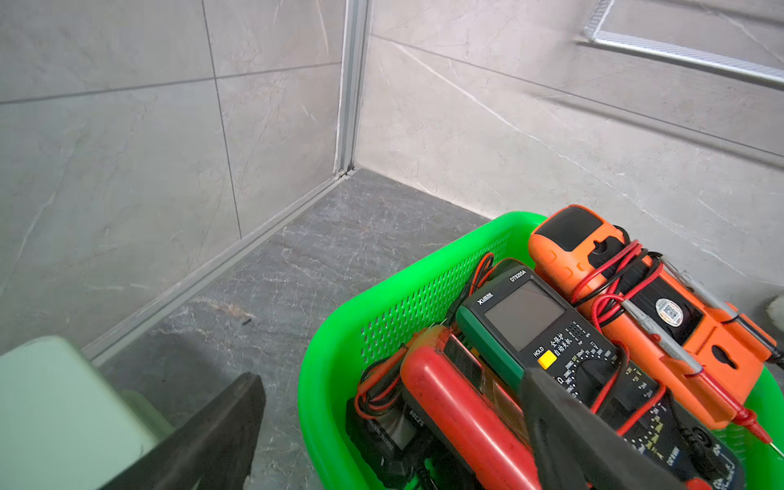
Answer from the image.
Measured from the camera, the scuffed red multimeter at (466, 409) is 0.158 metres away.
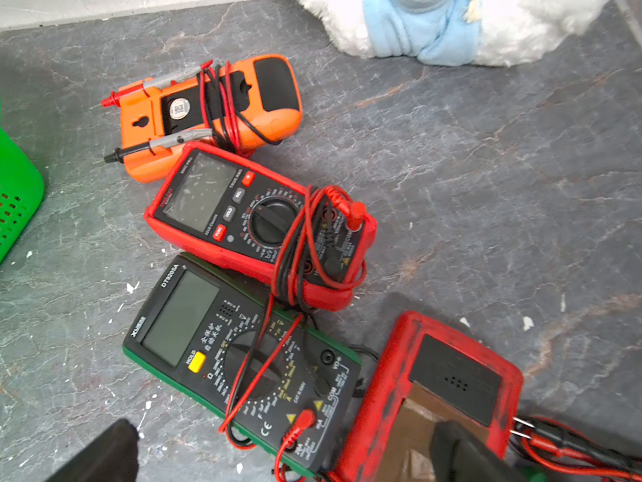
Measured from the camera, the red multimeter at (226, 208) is 0.235 metres away.
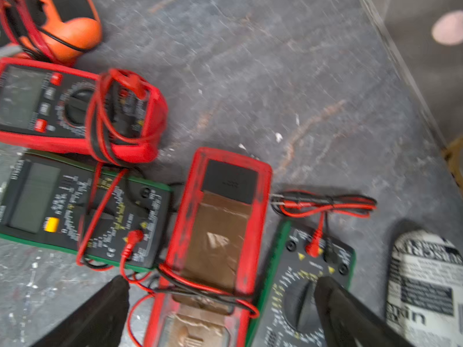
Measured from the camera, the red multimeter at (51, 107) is 0.188 metres away.
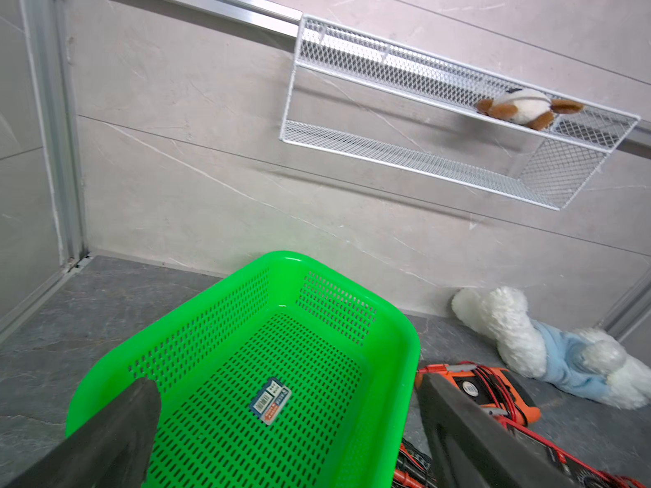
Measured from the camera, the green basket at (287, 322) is 0.488 metres away.
